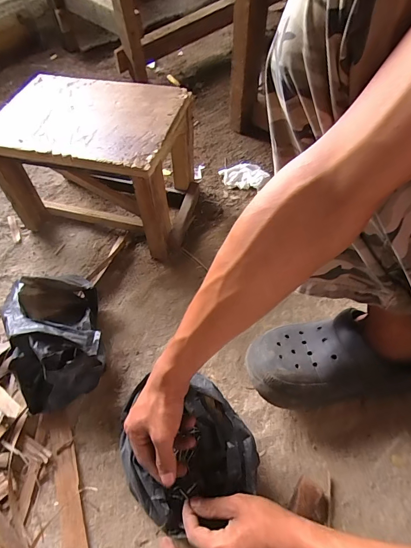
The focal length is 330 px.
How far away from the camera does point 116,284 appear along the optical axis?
0.64 meters

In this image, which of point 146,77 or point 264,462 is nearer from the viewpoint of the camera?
point 264,462

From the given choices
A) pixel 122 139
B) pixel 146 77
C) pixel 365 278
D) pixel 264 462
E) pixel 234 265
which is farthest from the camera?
pixel 146 77

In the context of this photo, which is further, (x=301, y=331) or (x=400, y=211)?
(x=301, y=331)

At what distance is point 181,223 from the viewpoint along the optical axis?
66.8 cm

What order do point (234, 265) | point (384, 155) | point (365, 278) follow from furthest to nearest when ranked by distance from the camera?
point (365, 278)
point (234, 265)
point (384, 155)

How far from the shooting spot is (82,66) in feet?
3.55

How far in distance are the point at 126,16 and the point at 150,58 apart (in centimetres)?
20.6

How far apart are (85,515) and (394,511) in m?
0.40

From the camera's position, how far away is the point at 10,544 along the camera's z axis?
357 mm

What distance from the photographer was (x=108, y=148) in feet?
1.66

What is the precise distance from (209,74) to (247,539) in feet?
3.69

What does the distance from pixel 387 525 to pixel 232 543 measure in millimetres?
224

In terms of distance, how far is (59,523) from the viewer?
0.41 metres

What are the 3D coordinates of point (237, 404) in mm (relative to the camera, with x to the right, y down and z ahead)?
(48, 196, 498)

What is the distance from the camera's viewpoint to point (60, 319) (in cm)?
53.4

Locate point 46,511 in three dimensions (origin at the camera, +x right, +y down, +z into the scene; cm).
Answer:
(-21.3, 31.9, 42.0)

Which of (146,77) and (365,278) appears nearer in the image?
(365,278)

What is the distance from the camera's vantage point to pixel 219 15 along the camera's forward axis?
1.00m

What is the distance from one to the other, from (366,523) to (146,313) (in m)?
0.42

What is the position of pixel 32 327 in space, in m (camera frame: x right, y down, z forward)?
(-0.232, 0.072, 0.427)

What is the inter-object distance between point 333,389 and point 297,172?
31.4cm

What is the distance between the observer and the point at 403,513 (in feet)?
1.40
